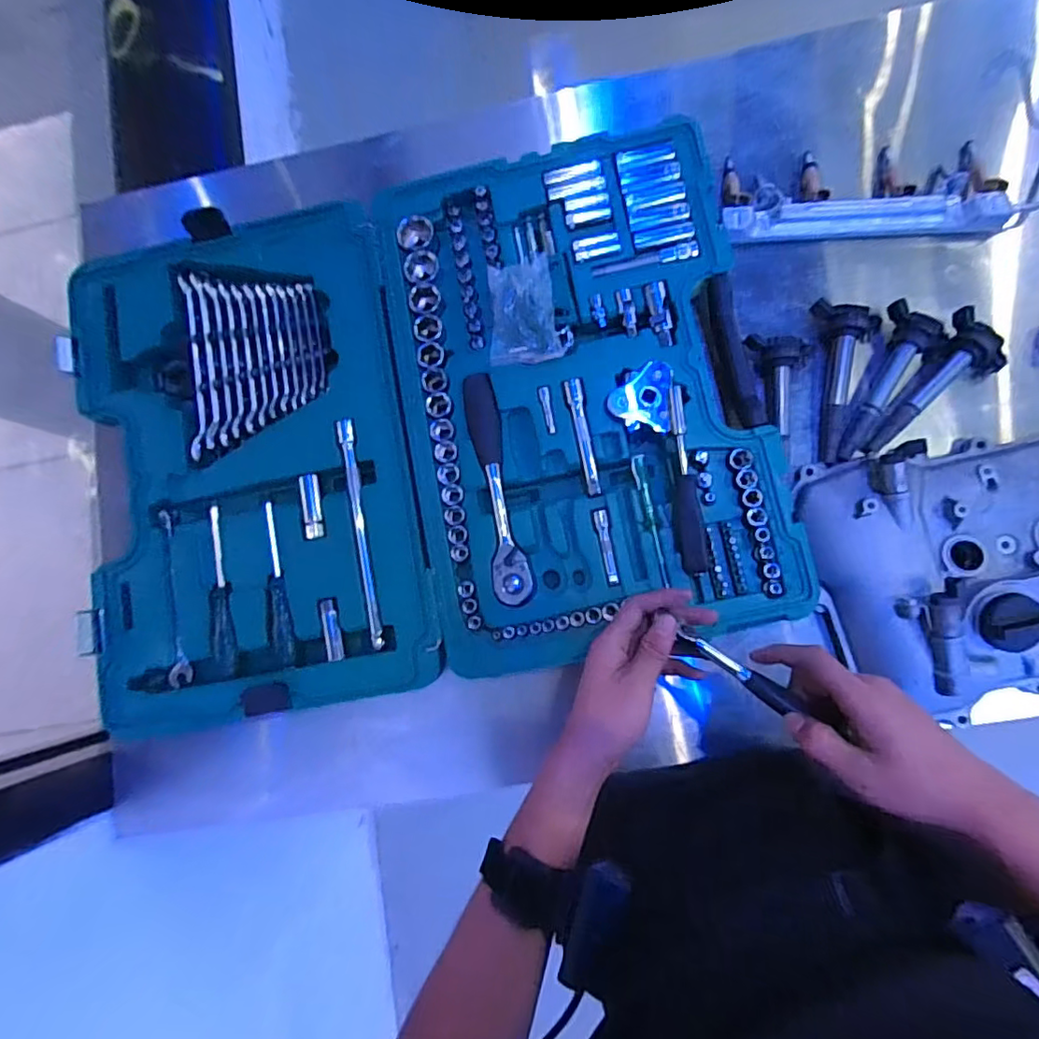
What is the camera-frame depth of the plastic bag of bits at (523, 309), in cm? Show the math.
Opposite edges: (537, 253), (537, 364)
True size across the line of sight ≈ 11.9 cm
Apparent size = 364 - 253 = 111 px
Focal length ≈ 550 px
Distance = focal length × true size / apparent size = 550 × 11.9 / 111 = 59.0 cm
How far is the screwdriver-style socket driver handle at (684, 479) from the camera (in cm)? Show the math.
Opposite edges: (670, 390), (701, 575)
True size across the line of sight ≈ 19.1 cm
Apparent size = √((701 - 670)² + (575 - 390)²) = 188 px
Distance = focal length × true size / apparent size = 550 × 19.1 / 188 = 55.9 cm
